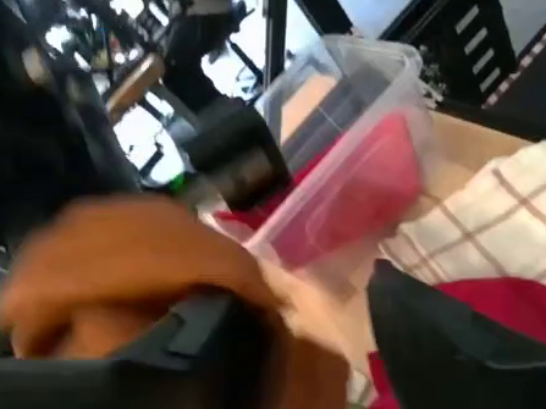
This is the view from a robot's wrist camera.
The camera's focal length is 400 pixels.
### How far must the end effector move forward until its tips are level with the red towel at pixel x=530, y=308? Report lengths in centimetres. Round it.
about 15 cm

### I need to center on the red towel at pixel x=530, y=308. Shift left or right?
right

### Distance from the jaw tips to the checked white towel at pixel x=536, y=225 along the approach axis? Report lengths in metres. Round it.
about 0.22 m

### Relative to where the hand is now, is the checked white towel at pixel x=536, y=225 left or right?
right

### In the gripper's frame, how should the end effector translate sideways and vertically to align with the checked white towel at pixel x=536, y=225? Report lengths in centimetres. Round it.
right 22 cm and down 7 cm

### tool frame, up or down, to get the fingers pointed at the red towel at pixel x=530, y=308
down

